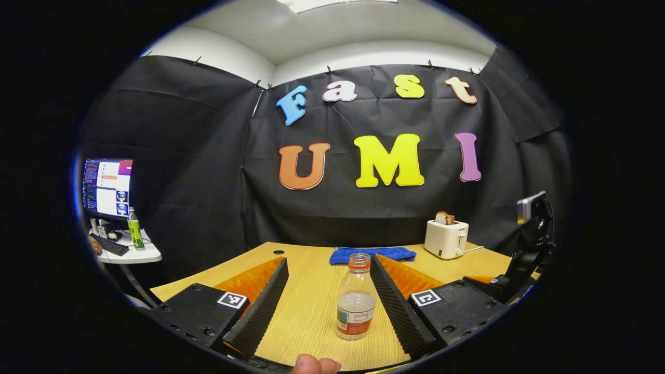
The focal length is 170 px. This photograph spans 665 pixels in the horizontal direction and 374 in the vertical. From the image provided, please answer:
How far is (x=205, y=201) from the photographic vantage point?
2.238 feet

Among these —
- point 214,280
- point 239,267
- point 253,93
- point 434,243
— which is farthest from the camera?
point 253,93

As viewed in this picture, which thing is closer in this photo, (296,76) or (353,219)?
(353,219)

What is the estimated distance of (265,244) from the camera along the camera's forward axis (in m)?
0.725

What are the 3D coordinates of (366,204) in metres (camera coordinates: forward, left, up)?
(0.736, -0.157, -0.073)

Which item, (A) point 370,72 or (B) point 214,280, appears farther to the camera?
(A) point 370,72

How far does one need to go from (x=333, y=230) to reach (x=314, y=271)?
302mm

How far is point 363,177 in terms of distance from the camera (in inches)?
29.81

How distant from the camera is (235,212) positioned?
0.838 metres

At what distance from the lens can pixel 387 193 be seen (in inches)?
28.45

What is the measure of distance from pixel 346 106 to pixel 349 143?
289 mm

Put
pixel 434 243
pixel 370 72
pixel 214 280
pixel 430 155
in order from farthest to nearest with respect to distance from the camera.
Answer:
pixel 370 72
pixel 430 155
pixel 434 243
pixel 214 280

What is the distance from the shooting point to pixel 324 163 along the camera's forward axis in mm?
813

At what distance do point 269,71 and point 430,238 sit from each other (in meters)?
1.982

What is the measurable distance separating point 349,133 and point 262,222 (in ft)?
2.404

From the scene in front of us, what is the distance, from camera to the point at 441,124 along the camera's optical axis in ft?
2.240

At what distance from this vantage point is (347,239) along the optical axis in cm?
74.7

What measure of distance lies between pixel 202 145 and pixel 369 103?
3.205ft

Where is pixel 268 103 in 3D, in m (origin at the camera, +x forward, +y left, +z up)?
(1.021, 0.472, 0.745)

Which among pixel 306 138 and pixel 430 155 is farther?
pixel 306 138

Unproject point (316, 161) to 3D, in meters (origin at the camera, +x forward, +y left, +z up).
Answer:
(0.825, 0.074, 0.168)

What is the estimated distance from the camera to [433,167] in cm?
68.0

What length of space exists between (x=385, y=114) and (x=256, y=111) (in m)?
0.904
